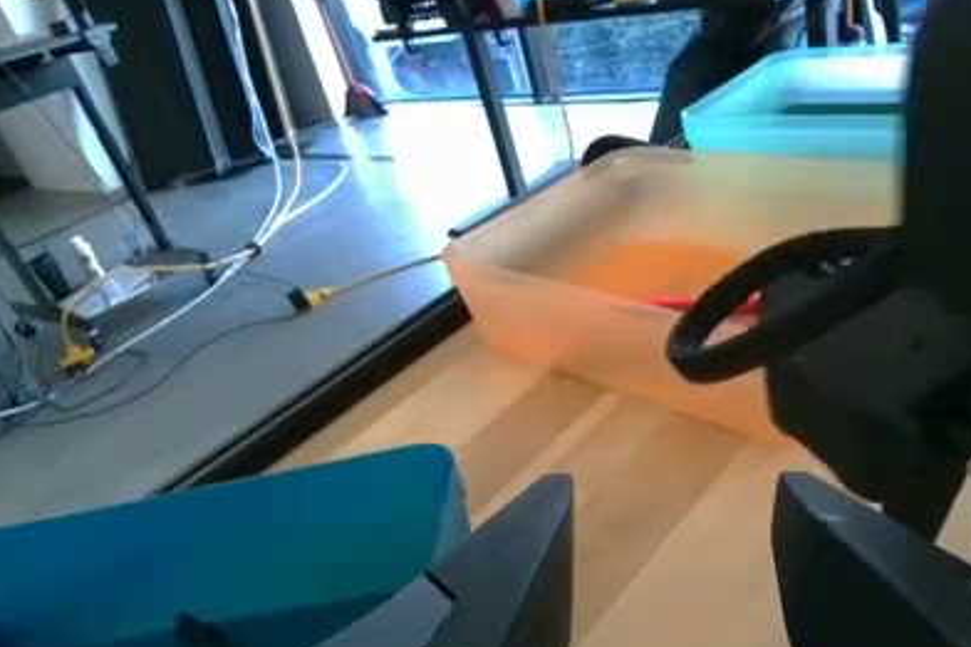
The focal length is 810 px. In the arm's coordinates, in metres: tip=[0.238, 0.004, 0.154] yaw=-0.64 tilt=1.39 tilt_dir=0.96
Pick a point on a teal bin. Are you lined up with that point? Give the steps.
Teal bin: pixel (206, 576)
Where the gripper would land if lowered straight down: below the picture
Offset right in the picture ≈ -0.207 m
Offset up in the picture ≈ 0.176 m
Picture right, in the arm's axes = (cos(yaw), sin(yaw)) = (cos(-0.64), sin(-0.64)) = (0.802, -0.597)
Picture up, in the arm's axes = (-sin(yaw), cos(yaw)) = (0.597, 0.802)
Move = offset right × picture right + offset up × picture up = -0.207 × (0.802, -0.597) + 0.176 × (0.597, 0.802) = (-0.061, 0.265) m
Target = tip + move = (0.238, 0.004) + (-0.061, 0.265) = (0.177, 0.269) m
Distance to move = √((-0.061)² + 0.265²) = 0.272 m
Lined up (within 0.02 m)? 0.272 ≥ 0.02, so no
